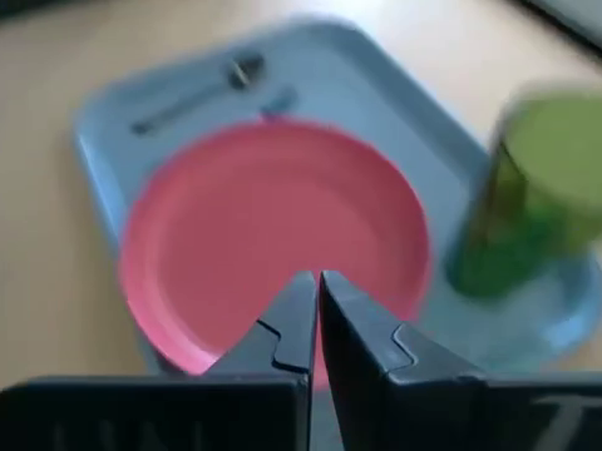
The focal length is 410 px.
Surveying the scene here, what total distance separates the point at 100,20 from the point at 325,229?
47.2 cm

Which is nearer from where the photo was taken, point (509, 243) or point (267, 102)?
point (509, 243)

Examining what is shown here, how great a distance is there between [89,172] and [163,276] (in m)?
0.152

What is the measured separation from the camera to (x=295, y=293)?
89 millimetres

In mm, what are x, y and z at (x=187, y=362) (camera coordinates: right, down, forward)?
(-82, 99, 291)

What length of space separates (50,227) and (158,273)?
0.131 metres

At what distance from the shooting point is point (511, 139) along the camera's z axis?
0.239m

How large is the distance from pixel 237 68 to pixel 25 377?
0.383m

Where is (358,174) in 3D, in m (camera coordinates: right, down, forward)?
(0.052, -0.046, 0.374)

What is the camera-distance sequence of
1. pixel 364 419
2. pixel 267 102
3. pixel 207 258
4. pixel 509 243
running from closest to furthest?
pixel 364 419 < pixel 509 243 < pixel 207 258 < pixel 267 102

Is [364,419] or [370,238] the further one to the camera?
[370,238]

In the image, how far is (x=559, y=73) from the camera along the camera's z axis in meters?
0.484

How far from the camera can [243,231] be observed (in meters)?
0.362

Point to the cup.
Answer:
(557, 188)

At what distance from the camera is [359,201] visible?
369mm

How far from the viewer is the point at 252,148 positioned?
39.4cm

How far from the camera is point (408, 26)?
0.535 m

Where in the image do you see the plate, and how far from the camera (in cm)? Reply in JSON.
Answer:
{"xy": [262, 238], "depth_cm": 35.7}

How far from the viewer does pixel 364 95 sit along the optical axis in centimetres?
46.0
